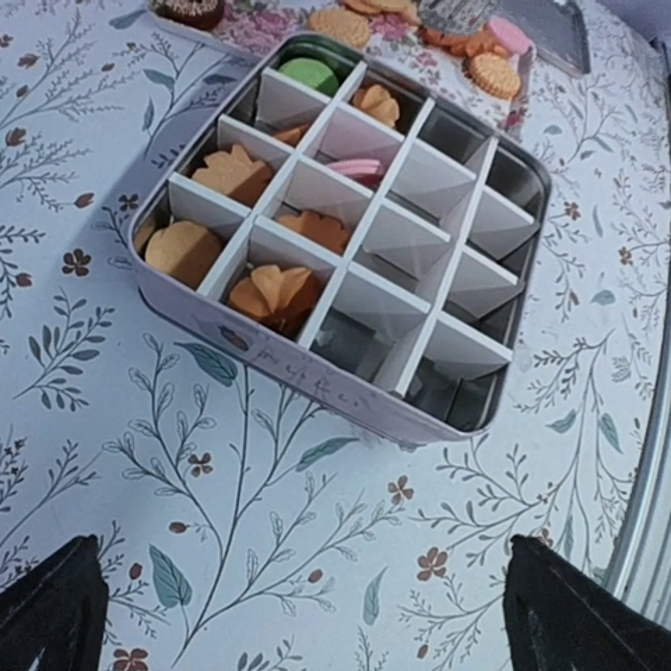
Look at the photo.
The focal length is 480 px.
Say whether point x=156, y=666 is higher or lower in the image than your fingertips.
Lower.

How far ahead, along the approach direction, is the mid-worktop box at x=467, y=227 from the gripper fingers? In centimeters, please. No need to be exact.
About 16 centimeters.

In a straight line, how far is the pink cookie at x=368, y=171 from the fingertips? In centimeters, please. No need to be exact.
About 19 centimeters.

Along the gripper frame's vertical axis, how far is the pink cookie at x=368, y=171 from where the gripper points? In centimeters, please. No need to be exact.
6 centimeters up.

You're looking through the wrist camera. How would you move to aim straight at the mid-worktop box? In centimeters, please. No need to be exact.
8 centimeters right, 4 centimeters up.

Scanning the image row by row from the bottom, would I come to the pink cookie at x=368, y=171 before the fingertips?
No.

